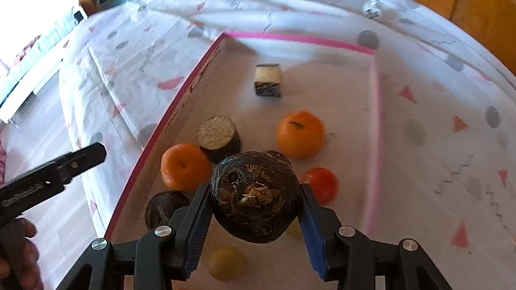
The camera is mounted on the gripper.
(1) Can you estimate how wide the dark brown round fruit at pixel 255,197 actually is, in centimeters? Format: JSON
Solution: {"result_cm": 4.4}
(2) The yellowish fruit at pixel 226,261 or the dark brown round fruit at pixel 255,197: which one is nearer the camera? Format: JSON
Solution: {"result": "dark brown round fruit"}
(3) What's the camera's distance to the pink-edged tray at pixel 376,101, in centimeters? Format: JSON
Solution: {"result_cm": 17.8}
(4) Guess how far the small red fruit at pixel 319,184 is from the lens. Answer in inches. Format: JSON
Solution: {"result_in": 5.8}
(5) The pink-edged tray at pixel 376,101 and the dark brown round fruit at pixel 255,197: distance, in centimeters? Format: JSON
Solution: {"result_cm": 14.8}
